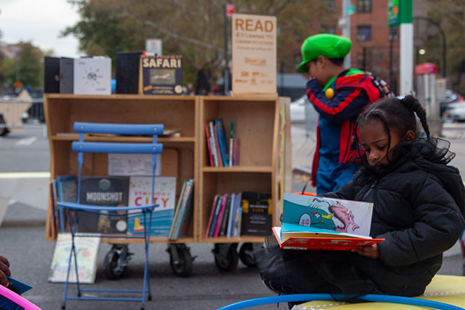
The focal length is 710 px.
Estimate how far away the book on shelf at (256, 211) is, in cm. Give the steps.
Opposite edges: (257, 192), (257, 236)
Real size ≈ 36.8 cm
Size in pixels = 236 - 192 = 44 px
Depth = focal length × real size / size in pixels = 710 × 36.8 / 44 = 593.8 cm
